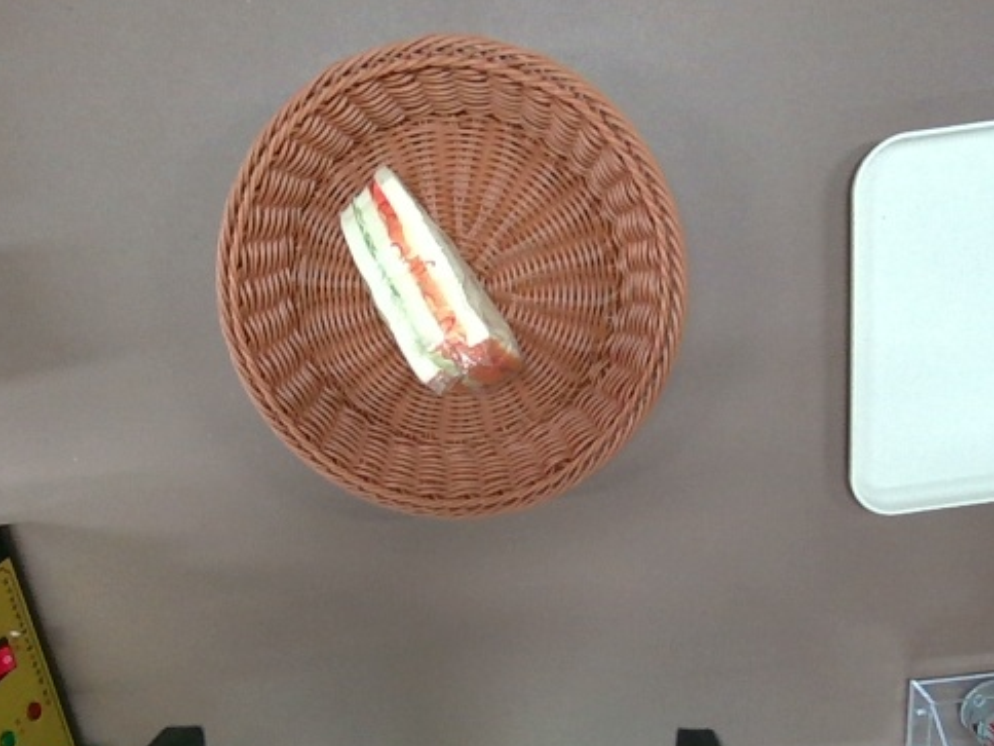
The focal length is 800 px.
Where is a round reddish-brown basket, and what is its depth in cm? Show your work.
Position in the image: (522, 161)
Edge pixels: (451, 38), (451, 514)
Size in the image = 514 - 38 = 476 px
Physical size ≈ 29.0 cm
Distance = focal length × physical size / size in the image = 800 × 29.0 / 476 = 48.7 cm
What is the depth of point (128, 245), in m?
0.542
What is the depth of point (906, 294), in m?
0.549
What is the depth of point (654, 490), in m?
0.601
